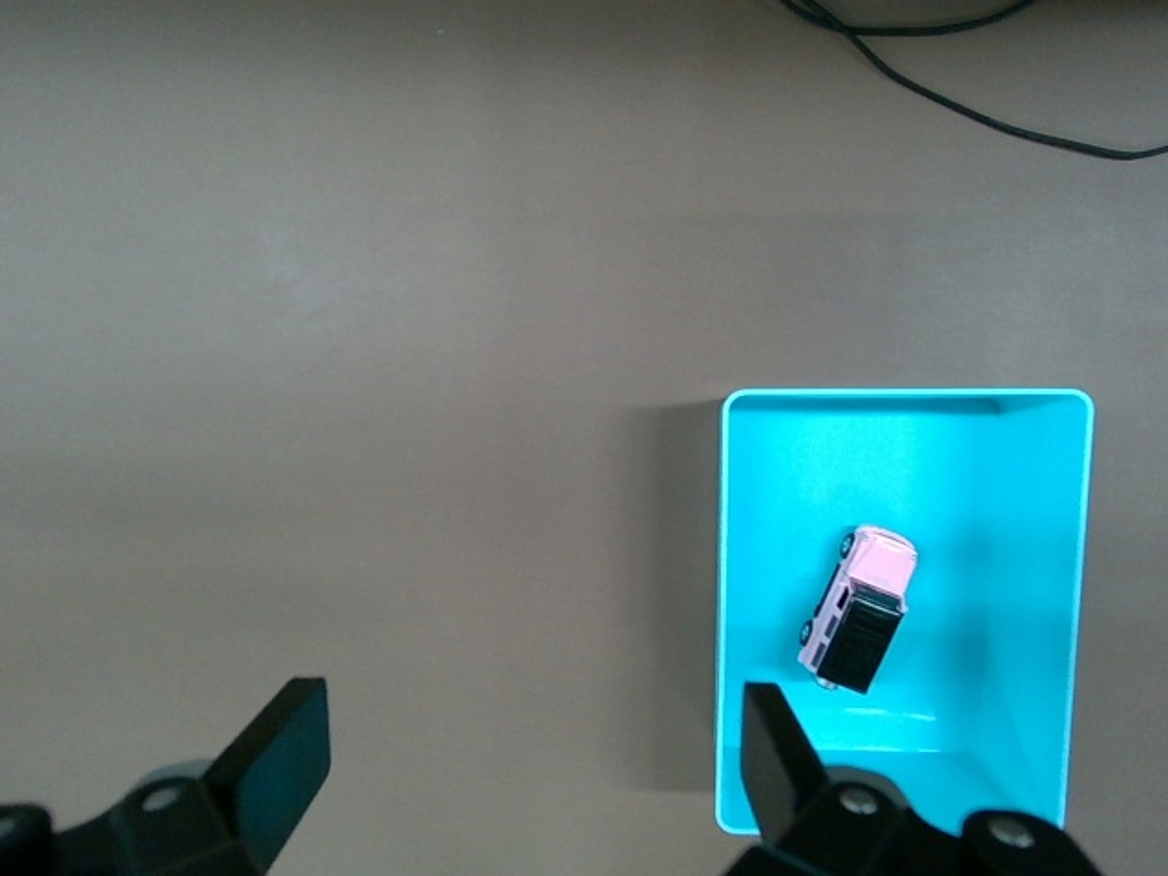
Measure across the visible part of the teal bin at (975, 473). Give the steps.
Physical size ~ 31.7 cm
Opposite edges: (899, 787), (907, 391)
Size in pixels = sqrt((907 - 899)**2 + (787 - 391)**2) = 396 px
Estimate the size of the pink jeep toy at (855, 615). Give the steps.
Physical size ~ 13.1 cm
Opposite edges: (823, 685), (894, 533)
Size in pixels = sqrt((894 - 823)**2 + (685 - 533)**2) = 168 px
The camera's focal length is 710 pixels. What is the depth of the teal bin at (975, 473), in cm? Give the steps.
Distance = focal length * physical size / size in pixels = 710 * 31.7 / 396 = 56.8 cm
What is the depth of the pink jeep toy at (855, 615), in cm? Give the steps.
Distance = focal length * physical size / size in pixels = 710 * 13.1 / 168 = 55.4 cm
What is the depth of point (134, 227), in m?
0.592
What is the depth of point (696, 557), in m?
0.588
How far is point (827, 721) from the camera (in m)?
0.599
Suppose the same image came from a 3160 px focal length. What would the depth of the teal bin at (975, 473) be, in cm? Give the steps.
Distance = focal length * physical size / size in pixels = 3160 * 31.7 / 396 = 253.0 cm
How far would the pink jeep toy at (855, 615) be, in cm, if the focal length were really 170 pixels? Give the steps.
Distance = focal length * physical size / size in pixels = 170 * 13.1 / 168 = 13.3 cm
